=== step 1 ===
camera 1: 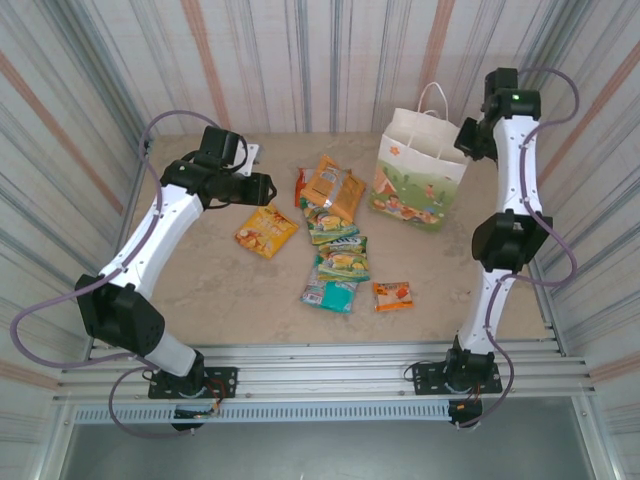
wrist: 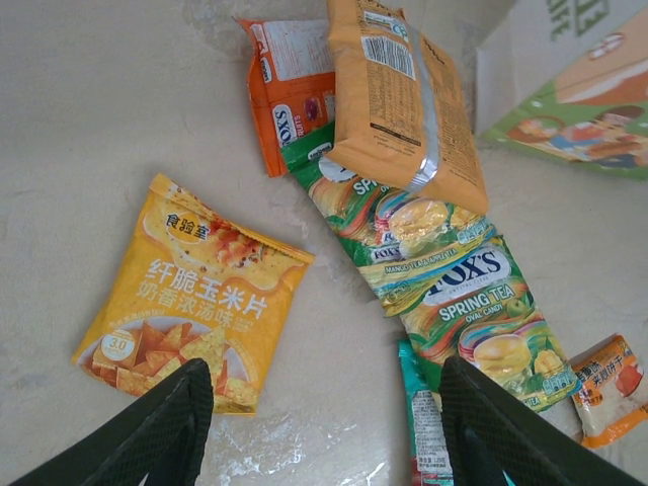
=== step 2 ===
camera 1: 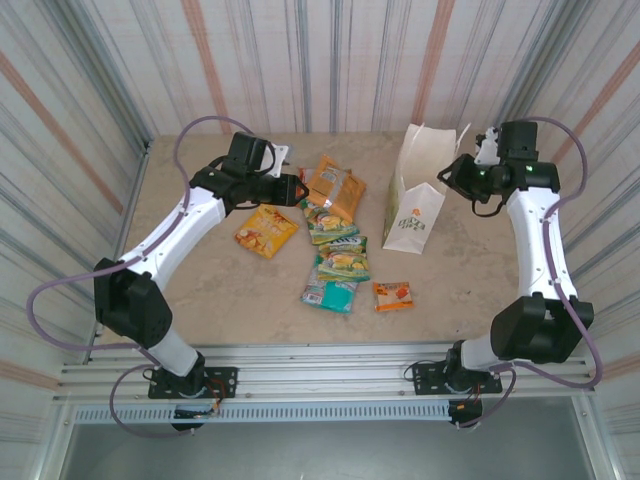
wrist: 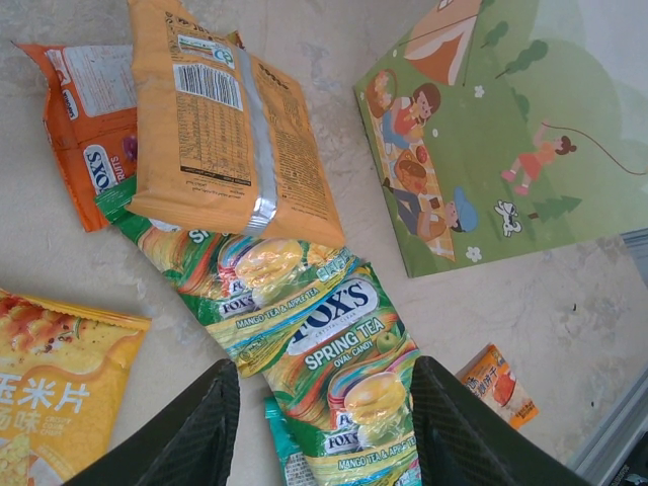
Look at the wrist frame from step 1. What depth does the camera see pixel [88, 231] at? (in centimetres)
Roughly 29.3 cm.
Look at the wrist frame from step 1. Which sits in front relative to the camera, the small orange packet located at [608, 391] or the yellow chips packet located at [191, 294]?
The yellow chips packet.
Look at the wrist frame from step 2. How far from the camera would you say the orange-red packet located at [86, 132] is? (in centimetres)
Roughly 27.2 cm.
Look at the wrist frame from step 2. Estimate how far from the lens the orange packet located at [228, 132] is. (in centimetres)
Roughly 24.5 cm.
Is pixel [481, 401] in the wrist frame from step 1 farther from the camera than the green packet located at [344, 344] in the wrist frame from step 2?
No.
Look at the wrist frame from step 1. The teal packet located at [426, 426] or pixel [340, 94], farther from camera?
The teal packet located at [426, 426].
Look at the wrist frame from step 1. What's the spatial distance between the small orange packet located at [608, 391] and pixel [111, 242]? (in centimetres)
Roughly 46.0 cm.
